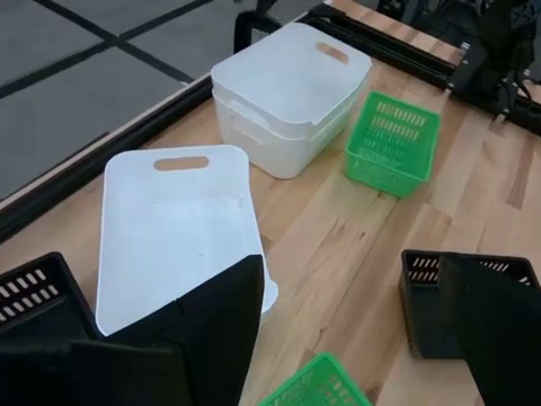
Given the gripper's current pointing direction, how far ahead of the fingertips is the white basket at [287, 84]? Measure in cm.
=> 36.8 cm or so.
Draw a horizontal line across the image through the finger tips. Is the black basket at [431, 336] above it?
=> No.
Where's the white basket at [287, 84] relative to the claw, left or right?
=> That's left.
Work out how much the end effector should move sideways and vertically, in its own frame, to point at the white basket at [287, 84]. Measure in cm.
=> It's 4.8 cm left and 4.4 cm up.
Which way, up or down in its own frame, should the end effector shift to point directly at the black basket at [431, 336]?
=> Move down.
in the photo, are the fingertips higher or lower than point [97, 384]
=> The fingertips are higher in the photo.
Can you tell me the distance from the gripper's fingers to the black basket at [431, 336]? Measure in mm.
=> roughly 332 mm
